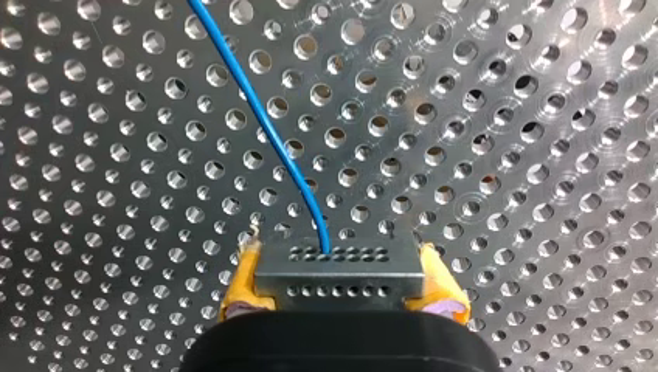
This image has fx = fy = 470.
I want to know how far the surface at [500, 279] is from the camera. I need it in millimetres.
234 millimetres

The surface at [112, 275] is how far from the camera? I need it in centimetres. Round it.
26 centimetres

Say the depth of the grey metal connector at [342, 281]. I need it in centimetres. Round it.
11 centimetres

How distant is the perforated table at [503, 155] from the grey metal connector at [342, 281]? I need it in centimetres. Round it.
12 centimetres

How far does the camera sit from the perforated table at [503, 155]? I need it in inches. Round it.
8 inches

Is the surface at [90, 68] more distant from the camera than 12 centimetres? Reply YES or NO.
YES

